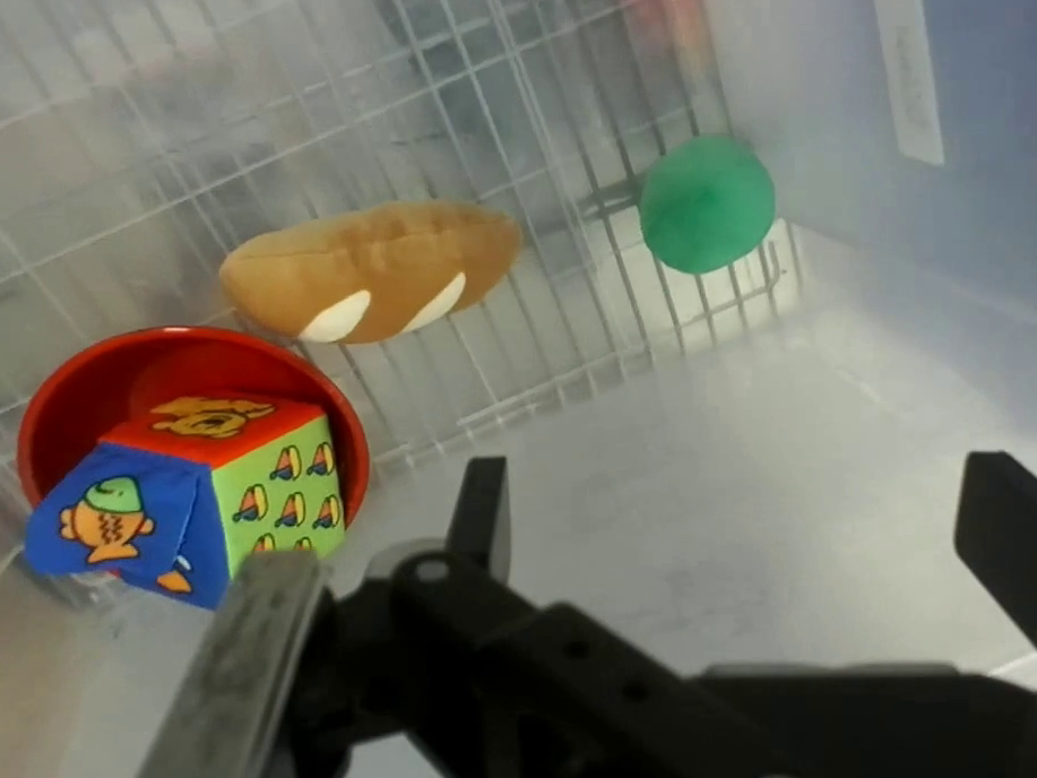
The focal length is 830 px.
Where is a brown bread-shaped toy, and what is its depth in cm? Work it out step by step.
Pixel: (373, 268)
Edge pixels: (232, 306), (521, 242)
Size in pixels = sqrt((521 - 232)^2 + (306 - 242)^2) = 296 px
Physical size ≈ 14.1 cm
Distance = focal length * physical size / size in pixels = 830 * 14.1 / 296 = 39.5 cm
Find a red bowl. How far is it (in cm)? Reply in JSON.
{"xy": [34, 441], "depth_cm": 39.3}
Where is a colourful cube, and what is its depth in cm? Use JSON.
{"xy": [277, 487], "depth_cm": 39.6}
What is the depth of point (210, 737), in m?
0.084
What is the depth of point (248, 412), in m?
0.410
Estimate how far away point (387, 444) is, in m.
0.499
